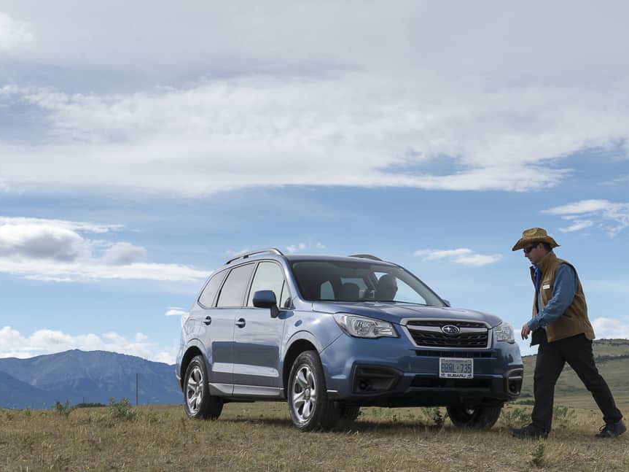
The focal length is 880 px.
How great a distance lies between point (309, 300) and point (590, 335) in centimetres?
304

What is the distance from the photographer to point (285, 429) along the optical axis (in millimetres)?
9919

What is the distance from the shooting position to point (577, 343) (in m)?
9.04

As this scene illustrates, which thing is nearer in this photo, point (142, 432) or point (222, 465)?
point (222, 465)

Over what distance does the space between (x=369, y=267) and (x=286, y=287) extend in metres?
1.20

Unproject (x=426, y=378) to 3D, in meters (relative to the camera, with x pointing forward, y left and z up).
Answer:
(8.88, -1.14, -1.44)

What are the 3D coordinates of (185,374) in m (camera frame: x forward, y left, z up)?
(12.58, 1.84, -1.98)

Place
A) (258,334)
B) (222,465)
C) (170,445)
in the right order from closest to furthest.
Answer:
(222,465), (170,445), (258,334)

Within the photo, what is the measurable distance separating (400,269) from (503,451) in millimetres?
3750

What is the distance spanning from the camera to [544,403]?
29.9 feet

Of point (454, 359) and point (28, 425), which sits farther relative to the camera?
point (28, 425)

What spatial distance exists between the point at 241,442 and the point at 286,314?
189 cm

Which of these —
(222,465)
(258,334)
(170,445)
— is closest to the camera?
(222,465)

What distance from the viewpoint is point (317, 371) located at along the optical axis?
9180mm

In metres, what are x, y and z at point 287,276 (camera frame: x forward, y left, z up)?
(10.40, 0.32, -0.48)

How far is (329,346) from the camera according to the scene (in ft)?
29.9

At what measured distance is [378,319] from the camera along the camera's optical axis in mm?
9016

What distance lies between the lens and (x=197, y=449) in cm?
808

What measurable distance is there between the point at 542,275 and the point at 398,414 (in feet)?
16.2

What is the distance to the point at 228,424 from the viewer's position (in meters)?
10.9

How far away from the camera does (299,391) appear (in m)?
9.68

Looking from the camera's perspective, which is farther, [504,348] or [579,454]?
[504,348]

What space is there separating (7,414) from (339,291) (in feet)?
19.6
